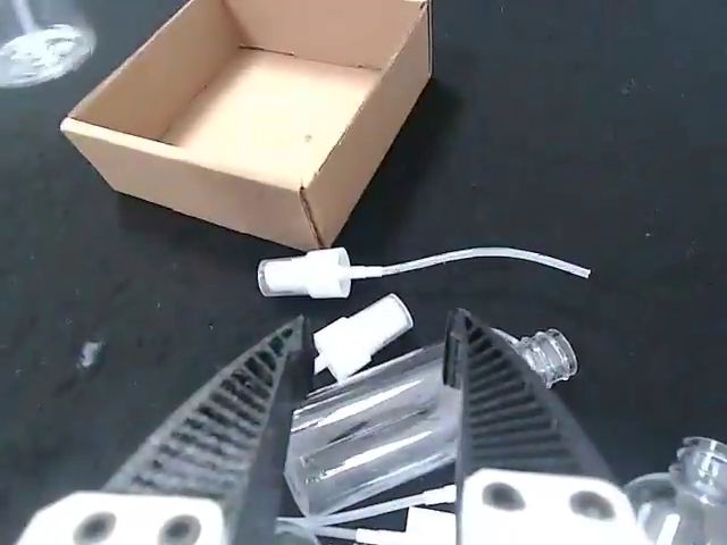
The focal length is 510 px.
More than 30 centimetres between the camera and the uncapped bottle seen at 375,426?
no
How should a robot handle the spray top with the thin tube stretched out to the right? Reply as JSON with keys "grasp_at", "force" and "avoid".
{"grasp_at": "the white head", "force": "gentle", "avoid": "pinching or bending the thin tube"}
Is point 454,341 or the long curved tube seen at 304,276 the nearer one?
point 454,341
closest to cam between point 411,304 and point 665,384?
point 665,384
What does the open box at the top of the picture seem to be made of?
Brown cardboard
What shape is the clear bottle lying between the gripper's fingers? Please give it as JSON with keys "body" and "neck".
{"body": "cylindrical", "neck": "narrower, round and threaded"}
